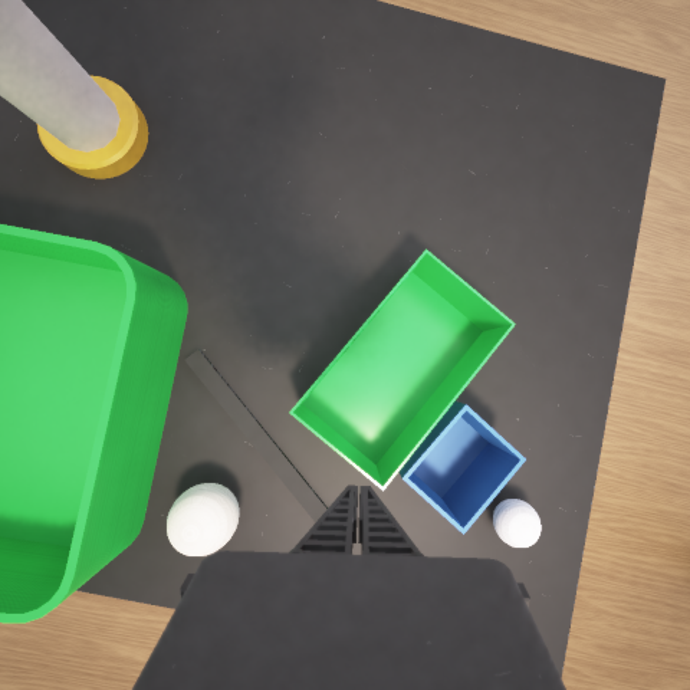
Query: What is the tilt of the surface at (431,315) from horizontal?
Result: approximately 0 deg
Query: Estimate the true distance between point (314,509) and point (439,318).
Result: approximately 0.219 meters
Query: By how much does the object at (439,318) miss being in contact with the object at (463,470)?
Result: approximately 0.005 meters
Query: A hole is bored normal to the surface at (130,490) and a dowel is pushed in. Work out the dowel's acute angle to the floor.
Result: approximately 0 deg
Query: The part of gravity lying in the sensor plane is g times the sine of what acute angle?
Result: approximately 3 deg
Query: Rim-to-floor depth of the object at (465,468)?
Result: approximately 0.063 meters
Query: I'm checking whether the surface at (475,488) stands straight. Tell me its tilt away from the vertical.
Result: approximately 0 deg
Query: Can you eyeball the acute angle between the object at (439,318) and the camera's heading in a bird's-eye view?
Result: approximately 37 deg
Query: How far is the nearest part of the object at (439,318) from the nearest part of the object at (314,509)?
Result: approximately 0.041 meters
